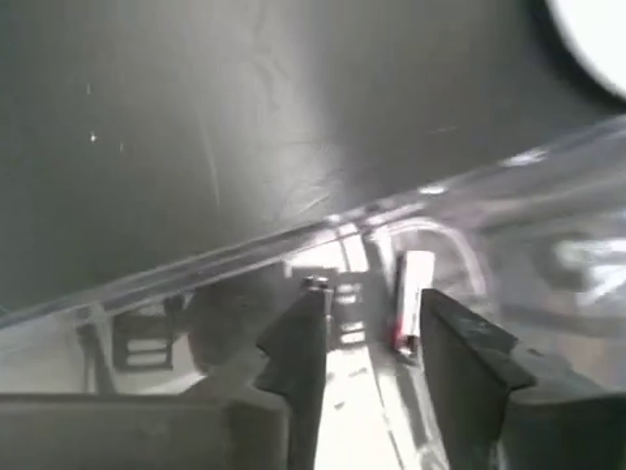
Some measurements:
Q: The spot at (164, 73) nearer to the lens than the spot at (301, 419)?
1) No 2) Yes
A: 1
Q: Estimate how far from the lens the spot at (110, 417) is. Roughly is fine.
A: 0.04 m.
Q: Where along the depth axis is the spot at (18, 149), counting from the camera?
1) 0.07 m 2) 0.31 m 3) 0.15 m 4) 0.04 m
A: 3
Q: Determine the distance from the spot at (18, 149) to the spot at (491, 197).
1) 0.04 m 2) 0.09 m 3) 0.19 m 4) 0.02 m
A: 3
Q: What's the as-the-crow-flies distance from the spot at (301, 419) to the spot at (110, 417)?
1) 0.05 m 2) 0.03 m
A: 1
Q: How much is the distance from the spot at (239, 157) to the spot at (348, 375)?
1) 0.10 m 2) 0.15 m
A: 1
